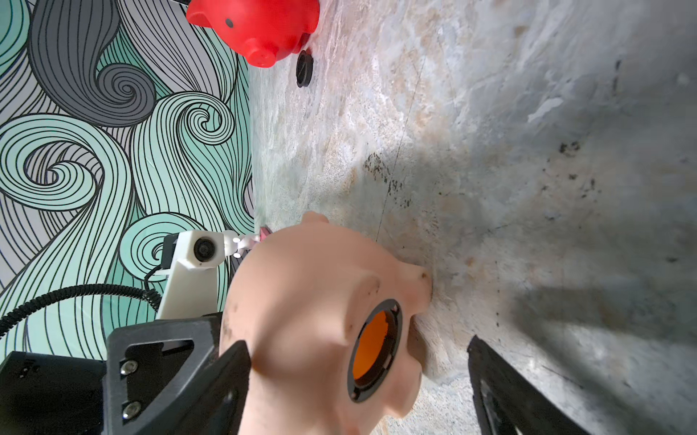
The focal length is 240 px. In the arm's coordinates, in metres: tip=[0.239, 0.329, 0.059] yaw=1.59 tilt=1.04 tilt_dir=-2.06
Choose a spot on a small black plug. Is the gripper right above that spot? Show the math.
Small black plug: at (304, 69)
Going straight down, the gripper lands at: (356, 354)
Error right in the image ≈ -0.183 m
Error up in the image ≈ 0.196 m
Image right, in the arm's axes = (cos(yaw), sin(yaw)) = (cos(1.59), sin(1.59)) = (-0.019, 1.000)
Image up, in the arm's axes = (-sin(yaw), cos(yaw)) = (-1.000, -0.019)
Move = error right * image right + error up * image up = -0.183 * (-0.019, 1.000) + 0.196 * (-1.000, -0.019) = (-0.193, -0.187) m
New position = tip + move = (0.239, 0.329) + (-0.193, -0.187) = (0.046, 0.142) m
Distance to move = sqrt((-0.193)^2 + (-0.187)^2) = 0.269 m
Lined up (within 0.02 m)? 0.269 >= 0.02, so no
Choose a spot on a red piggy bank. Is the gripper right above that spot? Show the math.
Red piggy bank: at (260, 26)
Going straight down, the gripper lands at: (356, 354)
Error right in the image ≈ -0.158 m
Error up in the image ≈ 0.206 m
Image right, in the arm's axes = (cos(yaw), sin(yaw)) = (cos(1.59), sin(1.59)) = (-0.019, 1.000)
Image up, in the arm's axes = (-sin(yaw), cos(yaw)) = (-1.000, -0.019)
Move = error right * image right + error up * image up = -0.158 * (-0.019, 1.000) + 0.206 * (-1.000, -0.019) = (-0.203, -0.162) m
New position = tip + move = (0.239, 0.329) + (-0.203, -0.162) = (0.036, 0.167) m
Distance to move = sqrt((-0.203)^2 + (-0.162)^2) = 0.260 m
Lined up (within 0.02 m)? 0.260 >= 0.02, so no
